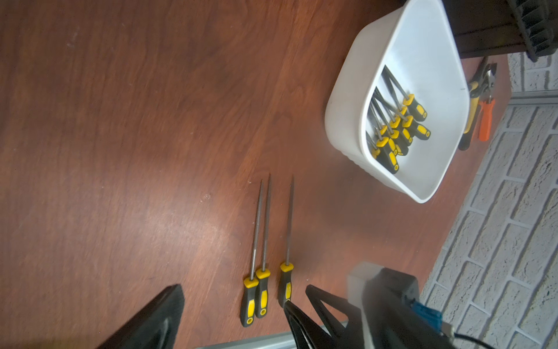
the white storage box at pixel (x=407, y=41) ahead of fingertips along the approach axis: 22.7 centimetres
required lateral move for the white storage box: right
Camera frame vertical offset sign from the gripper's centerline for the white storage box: up
